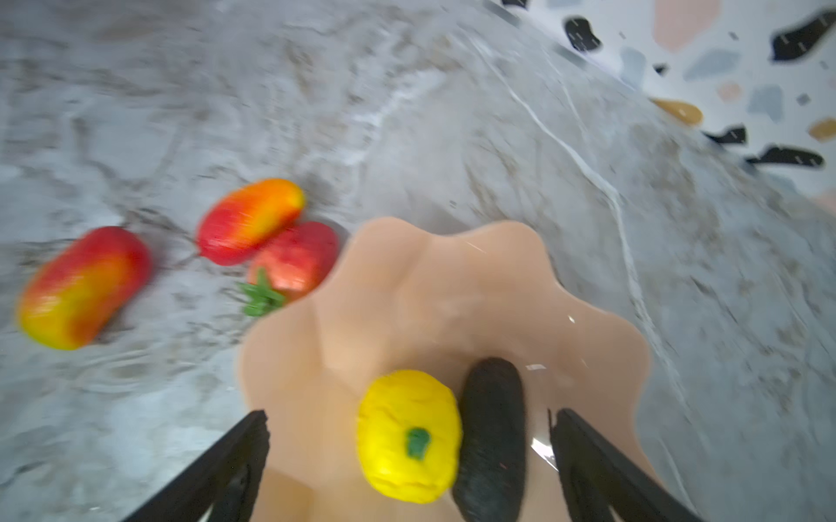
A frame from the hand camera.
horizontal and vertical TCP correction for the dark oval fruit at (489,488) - 43 mm to the right; 97 mm down
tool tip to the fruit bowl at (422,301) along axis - 122 mm
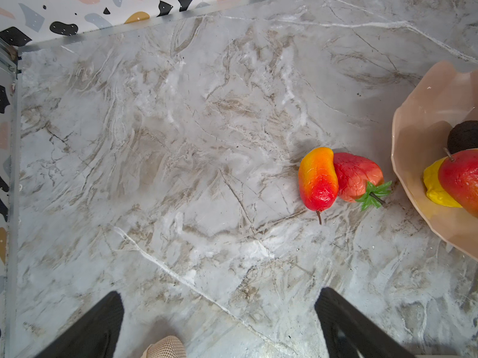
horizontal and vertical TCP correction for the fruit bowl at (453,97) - 318 mm to the right; 63 mm up
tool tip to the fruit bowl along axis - 231 mm
